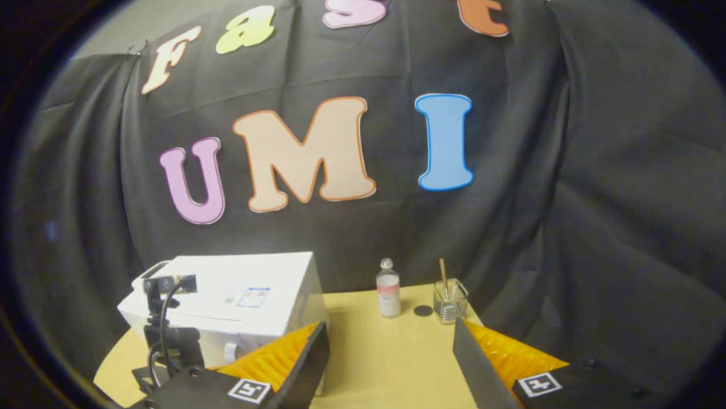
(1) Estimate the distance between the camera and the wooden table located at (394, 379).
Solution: Looks like 396 mm.
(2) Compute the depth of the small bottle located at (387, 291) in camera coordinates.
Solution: Roughly 589 mm from the viewpoint.
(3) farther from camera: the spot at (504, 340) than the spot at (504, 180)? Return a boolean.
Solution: False
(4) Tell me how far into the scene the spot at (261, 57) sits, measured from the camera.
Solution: Roughly 567 mm.
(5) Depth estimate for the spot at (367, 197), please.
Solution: 666 mm from the camera.
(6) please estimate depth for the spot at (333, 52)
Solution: The spot at (333, 52) sits about 564 mm away.
